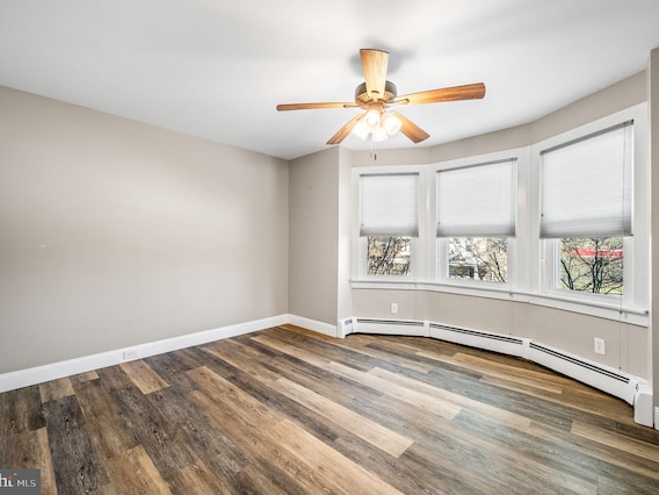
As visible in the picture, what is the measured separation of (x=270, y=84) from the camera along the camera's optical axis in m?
2.51

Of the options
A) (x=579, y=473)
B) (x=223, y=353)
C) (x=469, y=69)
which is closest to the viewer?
(x=579, y=473)

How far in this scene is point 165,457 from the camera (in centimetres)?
180

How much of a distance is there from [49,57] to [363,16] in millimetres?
2252

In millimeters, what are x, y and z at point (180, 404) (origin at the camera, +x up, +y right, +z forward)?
(-1233, -1168, 2383)

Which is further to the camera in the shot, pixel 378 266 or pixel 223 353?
pixel 378 266

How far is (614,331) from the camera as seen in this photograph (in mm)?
2537

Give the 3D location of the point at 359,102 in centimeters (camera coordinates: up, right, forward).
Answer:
(102, 21, 214)

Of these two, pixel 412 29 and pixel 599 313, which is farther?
pixel 599 313

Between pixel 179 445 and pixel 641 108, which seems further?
pixel 641 108

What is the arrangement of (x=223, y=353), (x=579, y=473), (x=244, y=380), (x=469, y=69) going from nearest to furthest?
(x=579, y=473) → (x=469, y=69) → (x=244, y=380) → (x=223, y=353)

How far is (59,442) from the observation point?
1935 mm

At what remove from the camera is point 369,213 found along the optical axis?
4.30 meters

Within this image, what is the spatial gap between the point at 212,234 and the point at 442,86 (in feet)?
10.0

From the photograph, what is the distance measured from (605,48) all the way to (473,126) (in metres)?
1.34

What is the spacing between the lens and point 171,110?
304cm

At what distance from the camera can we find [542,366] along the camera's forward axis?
3095 mm

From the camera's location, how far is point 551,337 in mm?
3040

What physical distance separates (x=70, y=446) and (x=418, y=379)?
2614 millimetres

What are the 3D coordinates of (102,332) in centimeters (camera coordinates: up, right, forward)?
(-86, -228, 306)

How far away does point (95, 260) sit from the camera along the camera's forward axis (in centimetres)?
303

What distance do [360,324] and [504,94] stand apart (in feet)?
10.2

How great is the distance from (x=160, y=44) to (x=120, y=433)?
2.61 metres
